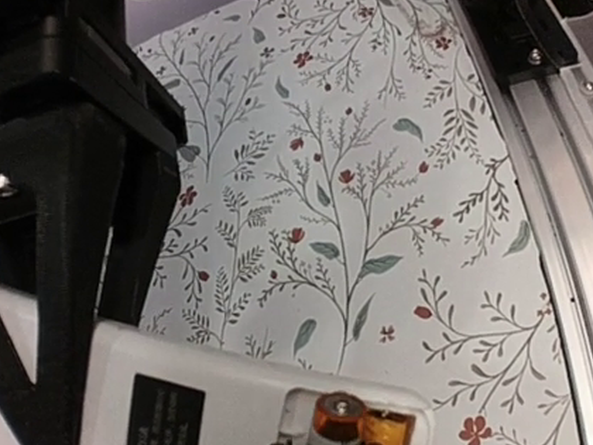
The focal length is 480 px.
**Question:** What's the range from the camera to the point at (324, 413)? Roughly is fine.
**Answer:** 83 millimetres

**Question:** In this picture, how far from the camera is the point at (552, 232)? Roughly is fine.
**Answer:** 270 millimetres

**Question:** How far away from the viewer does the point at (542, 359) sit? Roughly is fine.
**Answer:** 242 millimetres

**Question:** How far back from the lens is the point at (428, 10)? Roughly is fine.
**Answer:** 396 millimetres

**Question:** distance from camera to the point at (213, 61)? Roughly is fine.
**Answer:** 484 millimetres

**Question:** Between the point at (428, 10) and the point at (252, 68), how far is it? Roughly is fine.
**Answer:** 176 millimetres

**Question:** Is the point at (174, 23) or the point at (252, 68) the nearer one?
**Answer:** the point at (252, 68)

